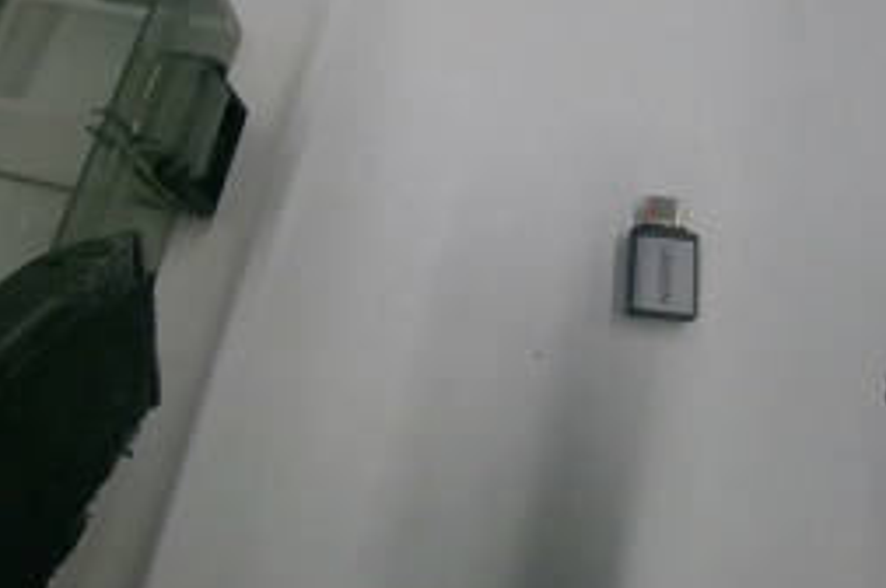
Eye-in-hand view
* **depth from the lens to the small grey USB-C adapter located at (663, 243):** 16.2 centimetres.
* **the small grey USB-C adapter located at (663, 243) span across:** 1.5 centimetres.
